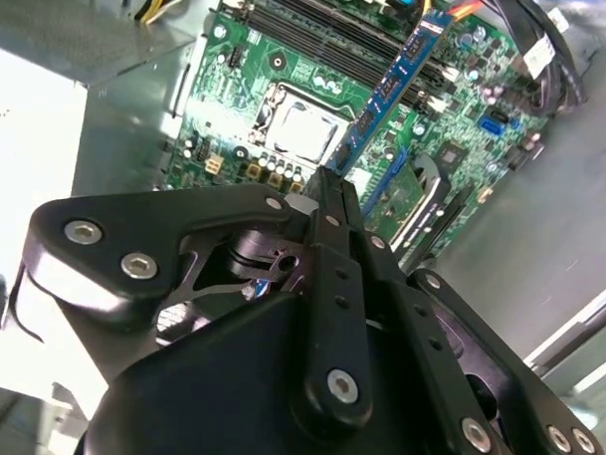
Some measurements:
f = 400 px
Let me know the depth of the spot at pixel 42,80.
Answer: 0.146 meters
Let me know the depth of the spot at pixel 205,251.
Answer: 0.101 meters
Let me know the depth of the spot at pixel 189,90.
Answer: 0.290 meters
